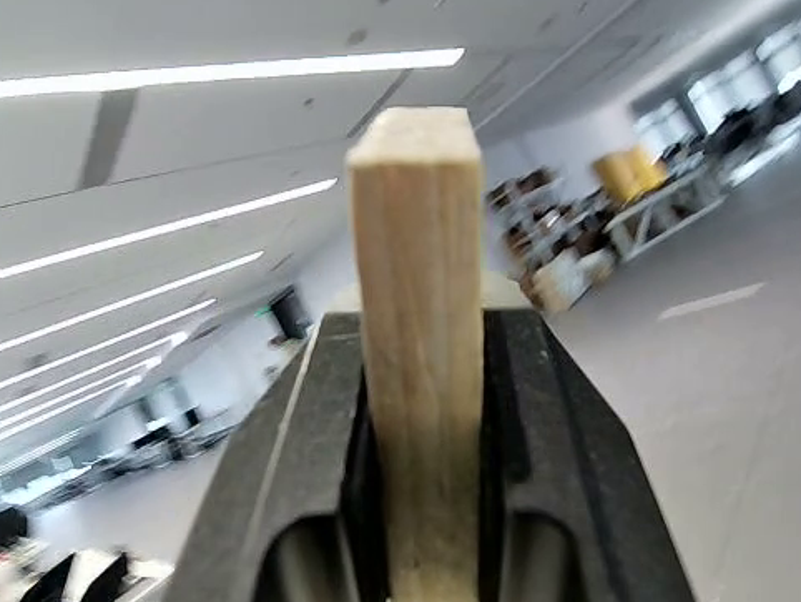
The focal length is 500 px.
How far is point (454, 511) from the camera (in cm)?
6.8
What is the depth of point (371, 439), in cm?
6.5
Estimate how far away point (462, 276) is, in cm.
6.0
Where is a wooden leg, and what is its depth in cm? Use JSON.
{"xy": [414, 213], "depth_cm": 5.8}
